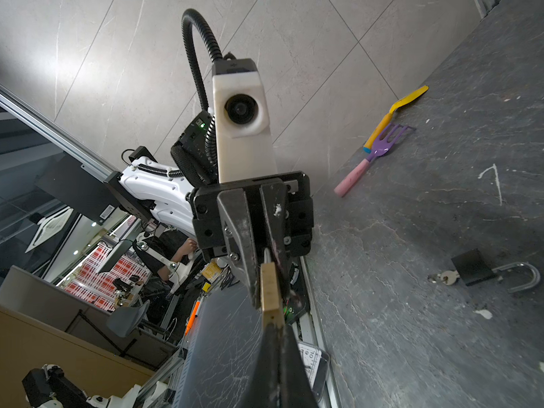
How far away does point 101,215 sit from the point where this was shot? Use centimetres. 84.7cm
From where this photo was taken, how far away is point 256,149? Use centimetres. 16.6cm
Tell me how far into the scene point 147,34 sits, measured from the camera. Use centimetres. 59.7cm
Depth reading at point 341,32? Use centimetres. 60.5cm
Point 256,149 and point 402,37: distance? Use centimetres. 69.5cm
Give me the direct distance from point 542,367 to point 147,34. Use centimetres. 86.2cm
